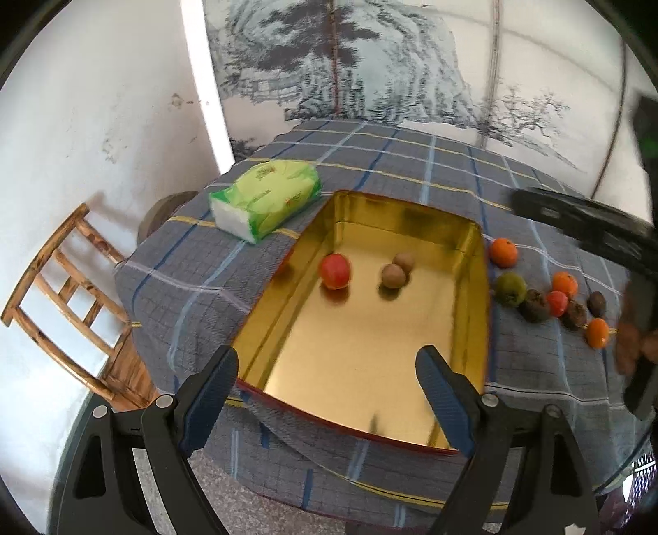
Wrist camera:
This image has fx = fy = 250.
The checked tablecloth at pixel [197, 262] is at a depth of 11.4in.
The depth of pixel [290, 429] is 6.8in.
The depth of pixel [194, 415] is 2.5in.
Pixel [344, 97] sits 26.5in from the camera.
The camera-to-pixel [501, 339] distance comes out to 8.0in.
